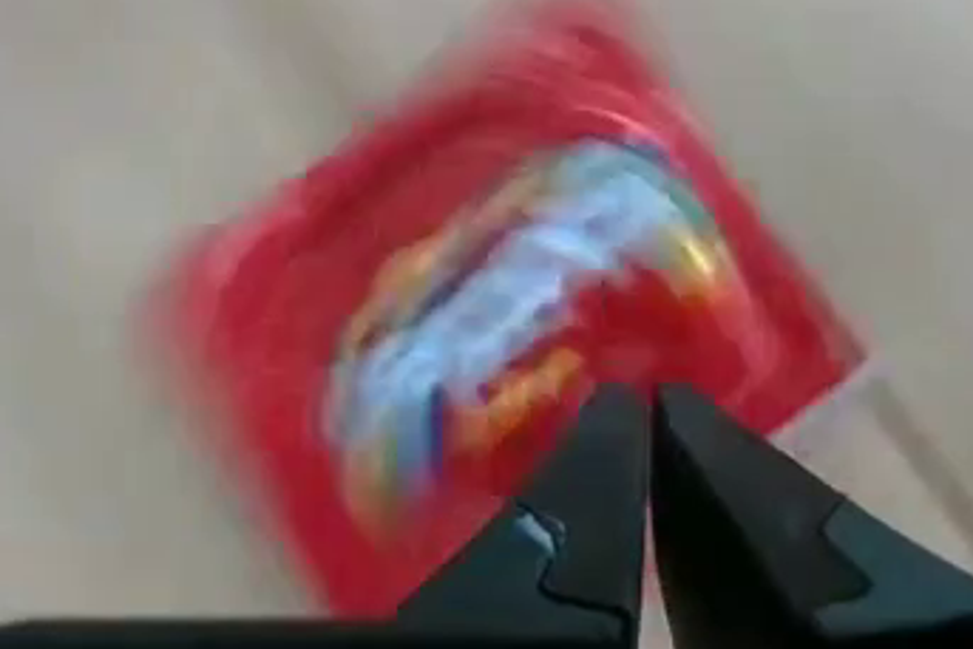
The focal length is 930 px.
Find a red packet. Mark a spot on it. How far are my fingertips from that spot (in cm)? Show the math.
Where the fingertips would meet: pixel (660, 434), depth ≈ 10.9 cm
Red packet: pixel (517, 253), depth ≈ 13.7 cm
Ahead = object depth − fingertip depth = 13.7 − 10.9 = 2.8 cm
Right of the fingertips ≈ -1.8 cm
Down from the fingertips ≈ -2.2 cm
Distance = √(ahead² + right² + down²) = √(2.8² + (-1.8)² + (-2.2)²) = 4.0 cm
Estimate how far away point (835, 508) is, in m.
0.074
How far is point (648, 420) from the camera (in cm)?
9.5
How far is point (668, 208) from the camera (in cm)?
13.4
